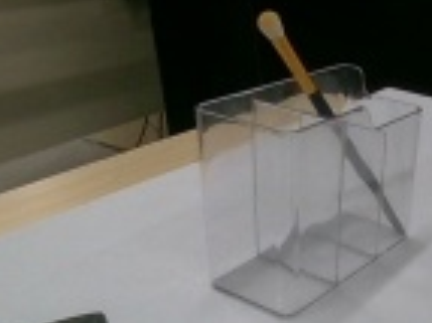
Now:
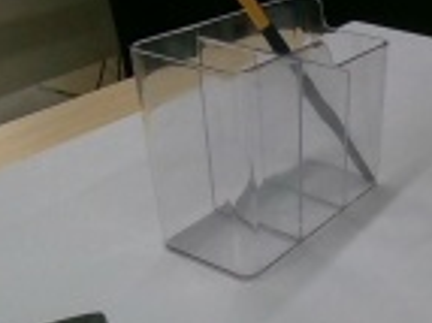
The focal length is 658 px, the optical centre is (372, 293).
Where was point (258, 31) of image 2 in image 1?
[304, 96]
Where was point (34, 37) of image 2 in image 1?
[85, 94]
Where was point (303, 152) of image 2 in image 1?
[342, 205]
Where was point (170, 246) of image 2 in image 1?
[216, 285]
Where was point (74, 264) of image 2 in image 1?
[128, 299]
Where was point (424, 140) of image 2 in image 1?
out of view
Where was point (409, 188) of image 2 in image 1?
out of view
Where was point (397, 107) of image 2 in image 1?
[427, 165]
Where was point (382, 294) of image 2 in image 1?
out of view
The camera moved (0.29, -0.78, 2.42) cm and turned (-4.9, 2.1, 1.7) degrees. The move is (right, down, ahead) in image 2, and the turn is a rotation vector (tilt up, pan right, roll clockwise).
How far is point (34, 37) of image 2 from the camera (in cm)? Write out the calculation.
In image 1: (85, 94)
Lens distortion: small
With the camera's turn undone = (85, 94) rotated by (4.9, -2.1, -1.7) degrees = (40, 36)
Disparity in x = 40 − 34 = 6 px, too small to triangulate
Estimated depth ≈ 159.0 cm
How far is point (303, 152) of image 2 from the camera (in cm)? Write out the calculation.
In image 1: (342, 205)
Lens distortion: small
With the camera's turn undone = (342, 205) rotated by (4.9, -2.1, -1.7) degrees = (314, 148)
Disparity in x = 314 − 303 = 11 px
Pixels from centre = 314 − 372 = -58 px
Depth = (focal length × move right − pixels from centre × move ahead) ÷ disparity = (658 × 0.29 − (-58) × 2.42) ÷ 11 = (190.82 − (-140.36)) ÷ 11 = 331.18 ÷ 11 = 30.1 cm
